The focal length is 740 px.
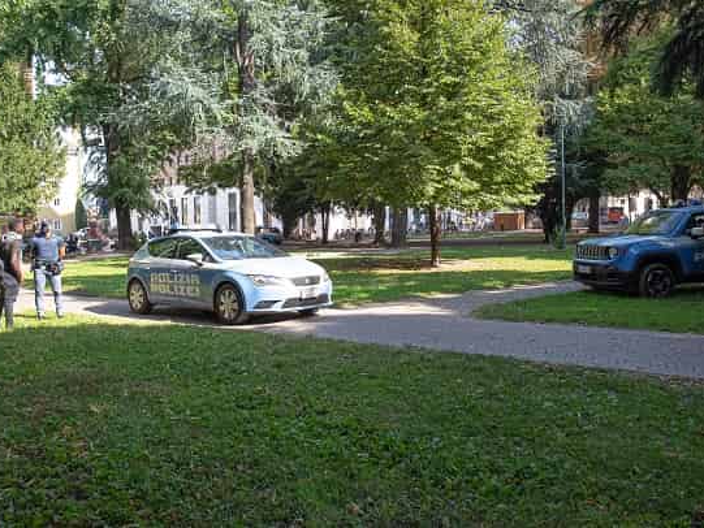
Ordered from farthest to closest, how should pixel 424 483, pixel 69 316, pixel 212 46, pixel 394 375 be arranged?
1. pixel 212 46
2. pixel 69 316
3. pixel 394 375
4. pixel 424 483

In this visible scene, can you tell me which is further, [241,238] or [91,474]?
[241,238]

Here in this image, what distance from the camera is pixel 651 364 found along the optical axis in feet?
27.4

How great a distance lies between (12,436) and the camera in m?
5.64

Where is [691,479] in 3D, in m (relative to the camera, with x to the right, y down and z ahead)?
(2.12, 1.35, 4.64)

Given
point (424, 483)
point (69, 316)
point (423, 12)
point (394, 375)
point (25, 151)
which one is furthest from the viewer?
point (25, 151)

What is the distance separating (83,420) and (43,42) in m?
35.4

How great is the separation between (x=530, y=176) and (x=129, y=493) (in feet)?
66.5

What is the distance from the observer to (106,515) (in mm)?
4189

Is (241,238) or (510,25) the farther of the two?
(510,25)

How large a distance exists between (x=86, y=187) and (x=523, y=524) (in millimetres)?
42397

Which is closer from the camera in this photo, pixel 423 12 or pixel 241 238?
pixel 241 238

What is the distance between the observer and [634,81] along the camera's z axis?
3729 cm

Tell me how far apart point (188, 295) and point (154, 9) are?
16.7 meters

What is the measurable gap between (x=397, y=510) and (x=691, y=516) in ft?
5.35

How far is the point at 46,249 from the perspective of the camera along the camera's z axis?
13.6 metres

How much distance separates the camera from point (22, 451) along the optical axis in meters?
5.30

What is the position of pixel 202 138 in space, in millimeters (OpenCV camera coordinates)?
(-5527, -4636, 27103)

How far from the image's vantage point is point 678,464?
489 centimetres

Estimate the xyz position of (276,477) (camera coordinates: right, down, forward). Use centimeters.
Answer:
(-48, 137, 472)

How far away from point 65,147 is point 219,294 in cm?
2847

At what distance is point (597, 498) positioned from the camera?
4371 mm

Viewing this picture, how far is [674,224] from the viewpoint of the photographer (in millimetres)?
15508
